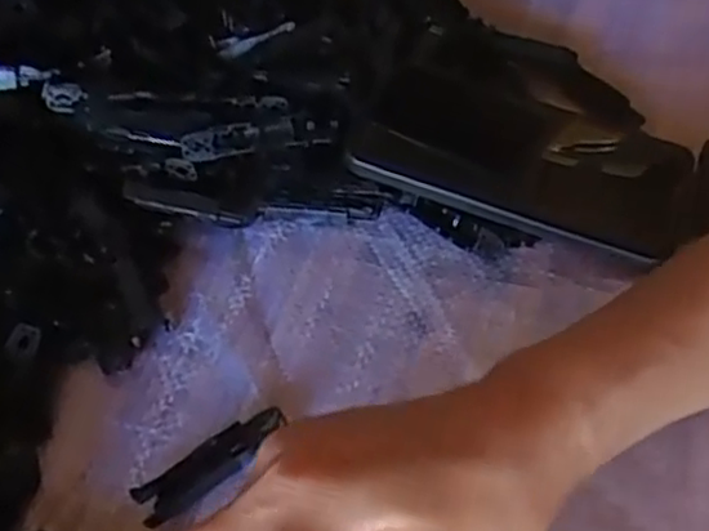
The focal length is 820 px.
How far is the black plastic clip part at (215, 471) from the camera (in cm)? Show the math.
Endpoints: (139, 504), (280, 409)
True size ~ 7.0 cm
Apparent size = sqrt((280 - 139)**2 + (504 - 409)**2) = 170 px
Distance = focal length * true size / apparent size = 820 * 7.0 / 170 = 33.8 cm
